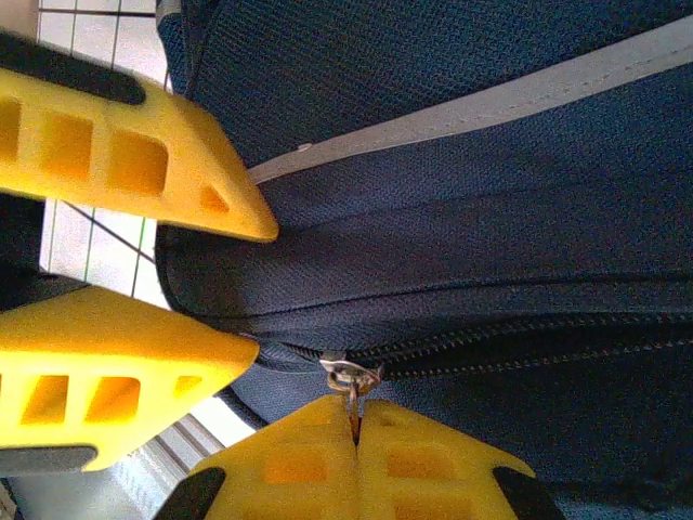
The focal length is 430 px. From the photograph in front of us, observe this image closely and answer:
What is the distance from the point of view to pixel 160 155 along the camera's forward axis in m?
0.09

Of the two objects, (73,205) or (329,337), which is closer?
(329,337)

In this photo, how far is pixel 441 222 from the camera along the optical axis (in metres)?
0.09

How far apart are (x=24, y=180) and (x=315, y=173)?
0.190 ft

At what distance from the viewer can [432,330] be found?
0.288ft

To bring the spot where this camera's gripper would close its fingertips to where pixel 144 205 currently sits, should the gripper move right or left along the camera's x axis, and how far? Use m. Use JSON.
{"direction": "left", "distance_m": 0.041}

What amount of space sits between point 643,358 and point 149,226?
1.231 feet

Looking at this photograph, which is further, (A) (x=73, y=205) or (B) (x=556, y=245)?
(A) (x=73, y=205)

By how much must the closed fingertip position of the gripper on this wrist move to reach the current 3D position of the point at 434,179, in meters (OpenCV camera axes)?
(0.018, -0.053, 0.003)

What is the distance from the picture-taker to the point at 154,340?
9.0 cm

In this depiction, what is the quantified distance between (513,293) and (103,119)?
81mm

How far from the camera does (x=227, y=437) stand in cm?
31.8

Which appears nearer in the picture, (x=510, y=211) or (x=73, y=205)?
(x=510, y=211)

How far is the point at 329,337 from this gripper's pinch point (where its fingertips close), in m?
0.02

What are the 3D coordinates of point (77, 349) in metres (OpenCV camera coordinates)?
(-0.052, 0.016, 0.082)

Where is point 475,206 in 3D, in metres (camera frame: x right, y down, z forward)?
(0.027, -0.012, 0.091)

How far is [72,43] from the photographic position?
0.46m

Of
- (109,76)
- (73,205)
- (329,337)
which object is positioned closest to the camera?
(109,76)

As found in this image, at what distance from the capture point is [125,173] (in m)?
0.08

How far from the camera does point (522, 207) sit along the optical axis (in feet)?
0.28

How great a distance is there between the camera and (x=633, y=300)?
0.229 feet

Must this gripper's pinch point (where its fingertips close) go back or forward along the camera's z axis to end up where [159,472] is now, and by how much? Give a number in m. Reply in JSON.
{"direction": "forward", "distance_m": 0.283}

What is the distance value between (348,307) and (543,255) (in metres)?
0.04

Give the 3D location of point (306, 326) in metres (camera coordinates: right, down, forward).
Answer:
(-0.009, 0.014, 0.096)

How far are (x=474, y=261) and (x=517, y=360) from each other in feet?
0.07

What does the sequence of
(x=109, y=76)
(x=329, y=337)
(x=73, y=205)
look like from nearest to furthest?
(x=109, y=76), (x=329, y=337), (x=73, y=205)

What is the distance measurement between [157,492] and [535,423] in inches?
15.60
